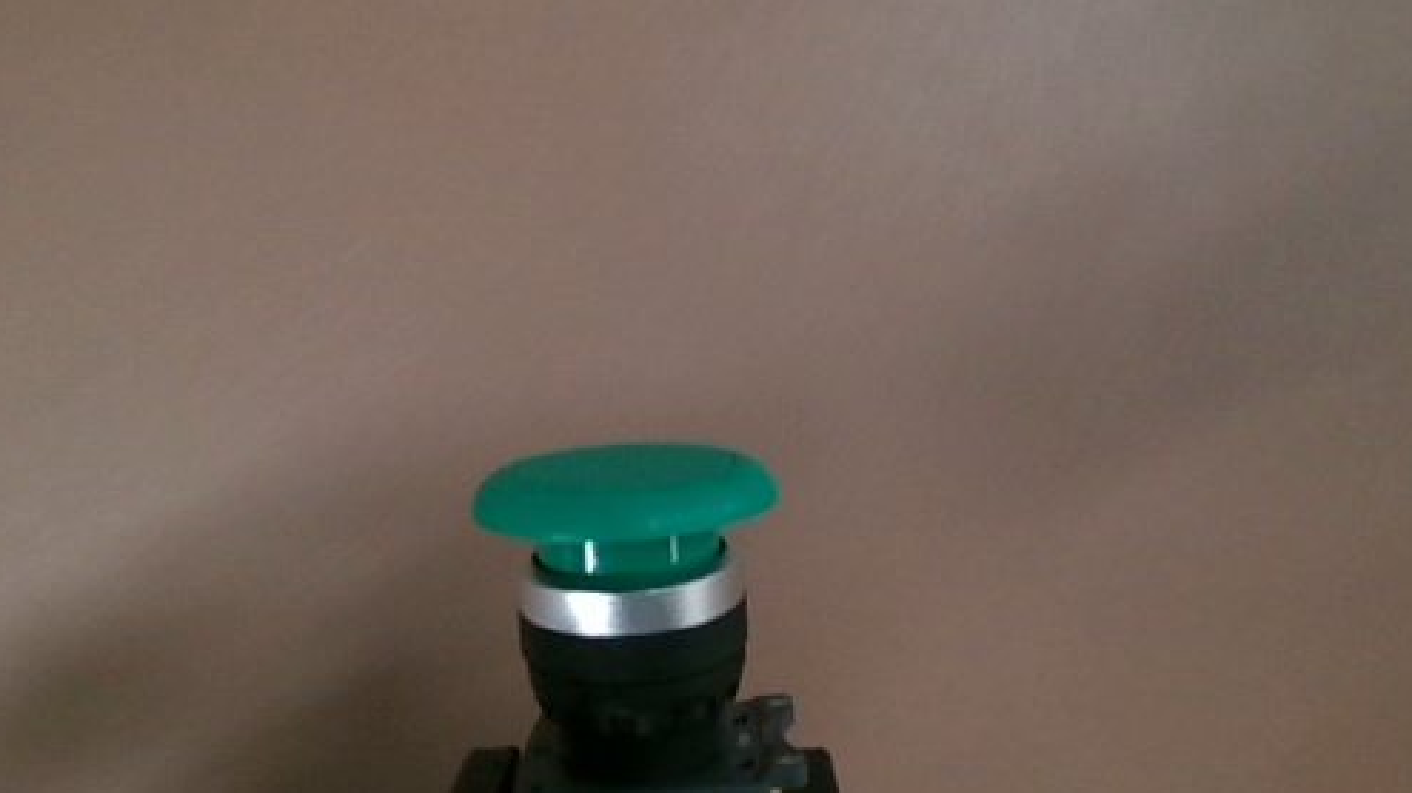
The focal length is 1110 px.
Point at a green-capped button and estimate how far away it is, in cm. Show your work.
Pixel: (628, 514)
Edge pixels: (484, 527), (771, 505)
Apparent size = √((771 - 484)² + (527 - 505)²) = 288 px
Real size ≈ 3.5 cm
Depth = focal length · real size / apparent size = 1110 · 3.5 / 288 = 13.5 cm
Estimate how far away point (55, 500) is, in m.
0.327
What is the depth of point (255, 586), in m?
0.330
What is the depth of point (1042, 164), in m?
0.318
